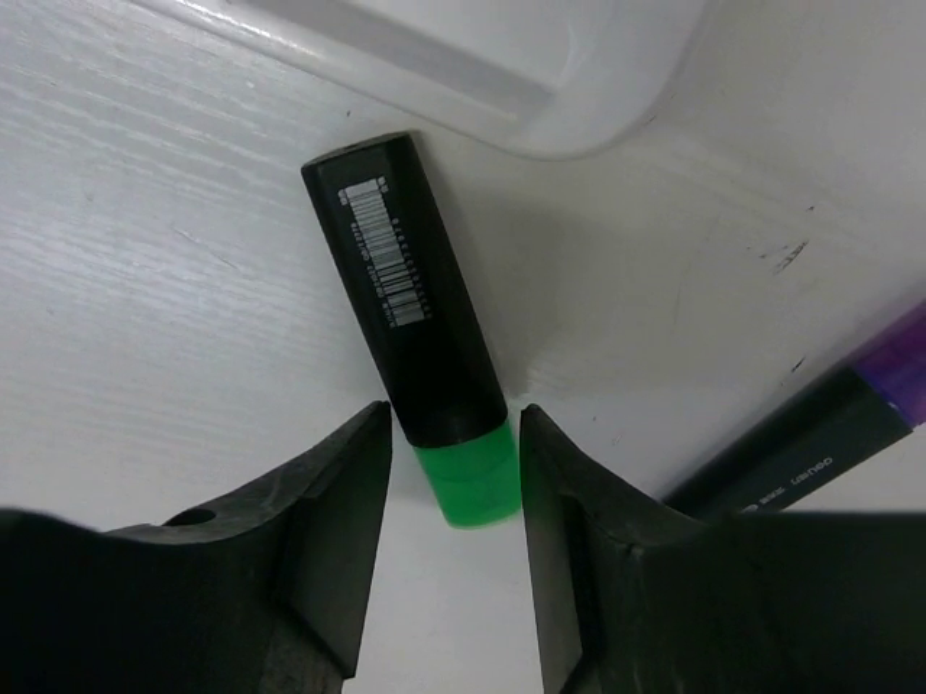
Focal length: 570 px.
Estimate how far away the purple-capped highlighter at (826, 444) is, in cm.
15.4
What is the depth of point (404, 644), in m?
0.213
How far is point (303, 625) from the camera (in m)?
0.075
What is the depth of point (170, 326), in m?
0.139
